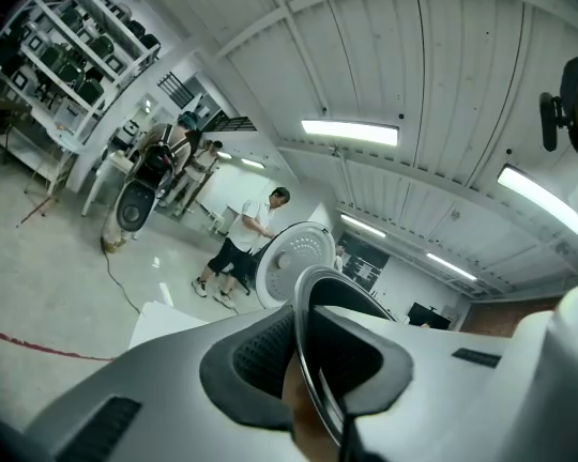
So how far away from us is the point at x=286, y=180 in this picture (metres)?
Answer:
4.39
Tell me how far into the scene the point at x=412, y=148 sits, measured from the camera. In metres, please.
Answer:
1.50
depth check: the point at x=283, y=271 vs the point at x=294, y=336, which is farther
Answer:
point at x=283, y=271
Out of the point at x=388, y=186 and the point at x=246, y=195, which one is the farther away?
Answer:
point at x=246, y=195
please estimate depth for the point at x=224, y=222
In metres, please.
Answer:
3.99
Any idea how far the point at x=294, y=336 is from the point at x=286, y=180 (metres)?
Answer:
4.54
